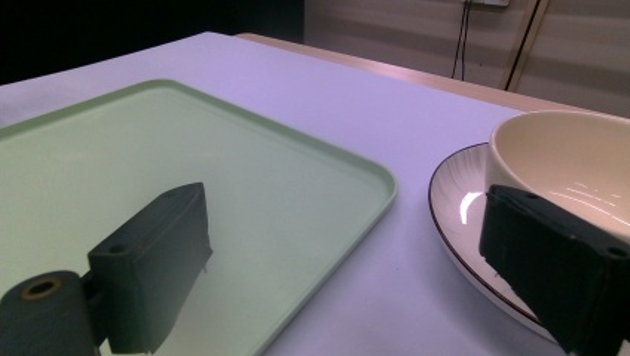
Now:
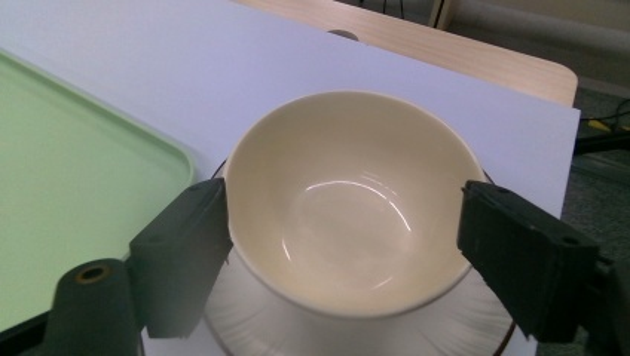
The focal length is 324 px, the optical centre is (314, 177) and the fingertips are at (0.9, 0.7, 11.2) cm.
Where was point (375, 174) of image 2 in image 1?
[591, 187]
